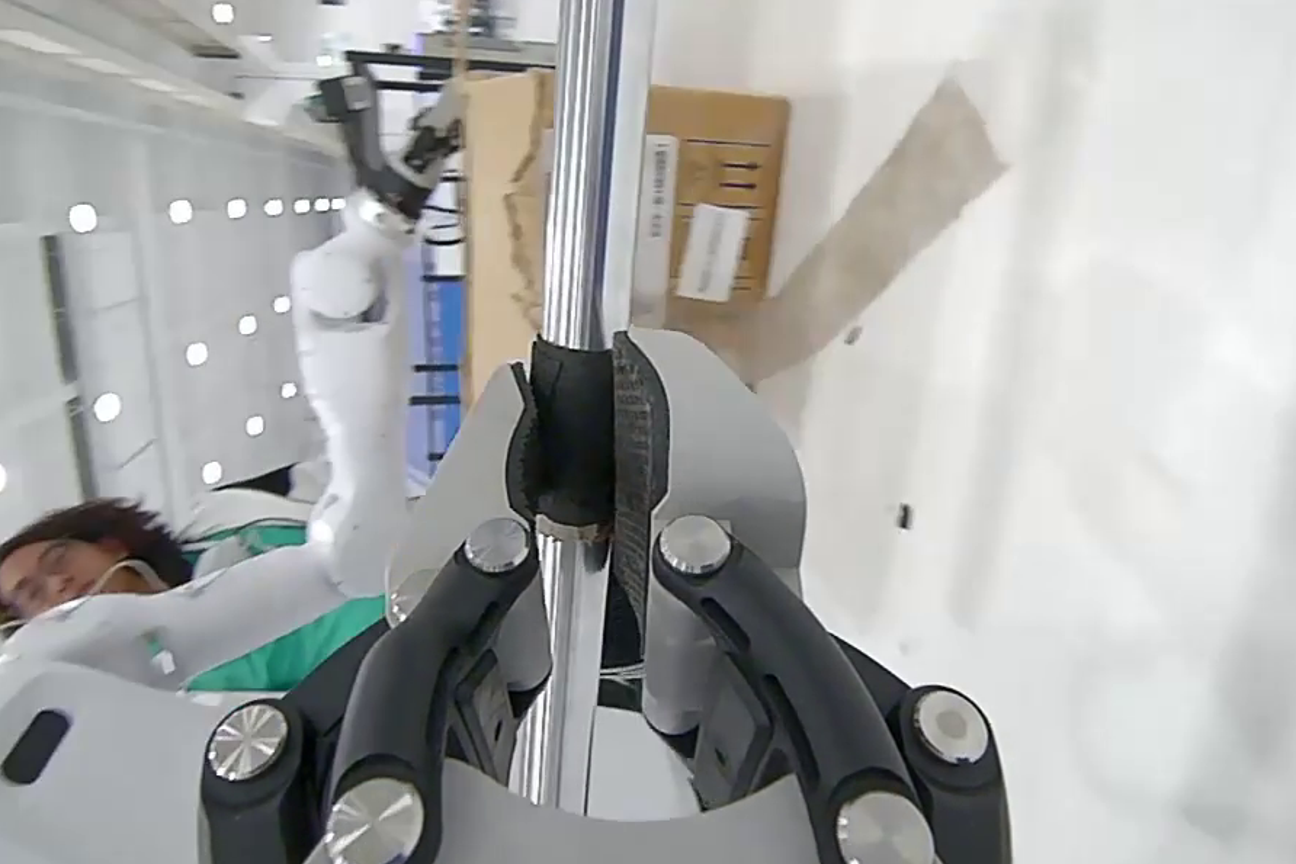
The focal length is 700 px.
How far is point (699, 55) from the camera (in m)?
0.501
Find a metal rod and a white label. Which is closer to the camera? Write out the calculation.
Metal rod: pixel (580, 250), depth ~ 11.6 cm
White label: pixel (715, 238), depth ~ 38.6 cm
Depths: 11.6 < 38.6
Answer: metal rod
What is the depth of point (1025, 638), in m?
0.213
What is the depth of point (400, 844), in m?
0.056
